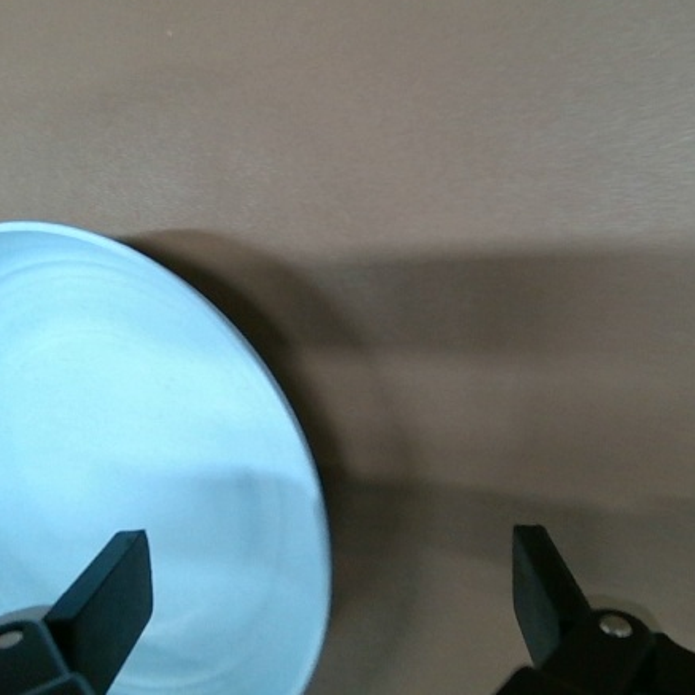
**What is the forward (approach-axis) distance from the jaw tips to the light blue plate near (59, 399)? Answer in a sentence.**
The remaining forward travel before the fingers are even with the light blue plate is 7.4 cm.

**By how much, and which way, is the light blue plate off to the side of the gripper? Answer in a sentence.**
Compared with the fingertips, the light blue plate sits off to the side by 10.8 cm to the left.

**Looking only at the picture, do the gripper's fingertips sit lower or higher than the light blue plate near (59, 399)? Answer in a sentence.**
The gripper's fingertips are lower in the picture.

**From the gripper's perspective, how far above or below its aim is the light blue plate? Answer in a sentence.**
Measured in the wrist cam image, the light blue plate's vertical distance from the end effector's aim line is 1.9 cm up.

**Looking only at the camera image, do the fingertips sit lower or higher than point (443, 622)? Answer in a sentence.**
The fingertips are higher in the camera image.

